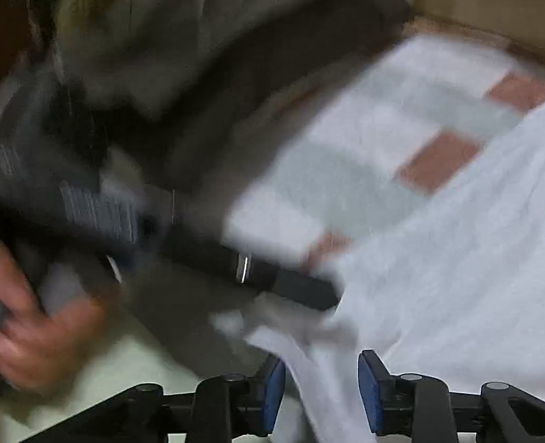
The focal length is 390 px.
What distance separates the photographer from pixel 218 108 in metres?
0.277

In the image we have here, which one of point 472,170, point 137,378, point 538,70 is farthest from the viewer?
point 538,70

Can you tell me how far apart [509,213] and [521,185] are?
30 millimetres

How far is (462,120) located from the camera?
30.3 cm

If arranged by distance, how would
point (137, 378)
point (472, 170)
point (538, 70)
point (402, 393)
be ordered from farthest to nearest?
1. point (538, 70)
2. point (472, 170)
3. point (137, 378)
4. point (402, 393)

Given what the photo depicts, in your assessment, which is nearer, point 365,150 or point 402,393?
point 402,393

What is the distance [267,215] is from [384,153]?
0.105 m

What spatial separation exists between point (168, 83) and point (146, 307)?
0.160 m

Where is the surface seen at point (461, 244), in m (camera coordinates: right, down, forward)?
(0.120, 0.012, 0.232)

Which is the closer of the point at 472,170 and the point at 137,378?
the point at 137,378

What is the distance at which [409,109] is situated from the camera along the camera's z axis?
33.1cm

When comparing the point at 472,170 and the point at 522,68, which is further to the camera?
the point at 522,68

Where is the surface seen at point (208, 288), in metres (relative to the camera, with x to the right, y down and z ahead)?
(-0.043, 0.044, 0.261)

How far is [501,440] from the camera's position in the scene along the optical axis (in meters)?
0.060

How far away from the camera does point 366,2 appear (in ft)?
1.155

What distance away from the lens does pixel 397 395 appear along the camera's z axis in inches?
3.79

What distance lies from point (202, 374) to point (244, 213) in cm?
13.2

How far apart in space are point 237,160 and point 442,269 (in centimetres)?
20.4

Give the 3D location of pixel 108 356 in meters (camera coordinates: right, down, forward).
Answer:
(-0.111, 0.084, 0.235)

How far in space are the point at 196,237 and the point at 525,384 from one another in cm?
17.9

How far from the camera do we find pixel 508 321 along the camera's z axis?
0.624ft

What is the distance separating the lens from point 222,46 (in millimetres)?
272

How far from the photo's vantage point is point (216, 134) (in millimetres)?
276
